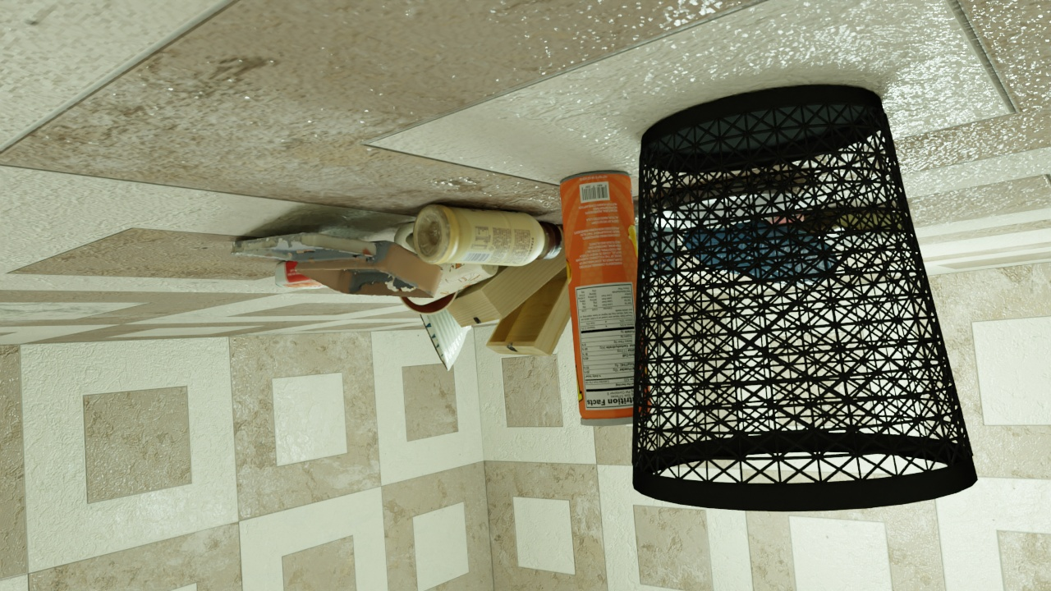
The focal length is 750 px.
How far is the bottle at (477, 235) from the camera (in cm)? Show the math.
Opposite edges: (412, 233), (561, 237)
Actual size parallel to the image plane ≈ 14.9 cm
Apparent size = √((561 - 412)² + (237 - 233)²) = 149 px
Depth = focal length × actual size / apparent size = 750 × 14.9 / 149 = 75.0 cm
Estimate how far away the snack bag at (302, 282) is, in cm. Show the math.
Opposite edges: (274, 281), (326, 287)
Actual size parallel to the image plane ≈ 6.9 cm
Apparent size = √((326 - 274)² + (287 - 281)²) = 52 px
Depth = focal length × actual size / apparent size = 750 × 6.9 / 52 = 99.5 cm
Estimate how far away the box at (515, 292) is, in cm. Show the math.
Opposite edges: (447, 307), (569, 307)
Actual size parallel to the image plane ≈ 16.1 cm
Apparent size = 569 - 447 = 122 px
Depth = focal length × actual size / apparent size = 750 × 16.1 / 122 = 99.0 cm
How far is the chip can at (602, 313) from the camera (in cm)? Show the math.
Opposite edges: (596, 172), (615, 424)
Actual size parallel to the image plane ≈ 21.9 cm
Apparent size = √((615 - 596)² + (424 - 172)²) = 253 px
Depth = focal length × actual size / apparent size = 750 × 21.9 / 253 = 64.9 cm
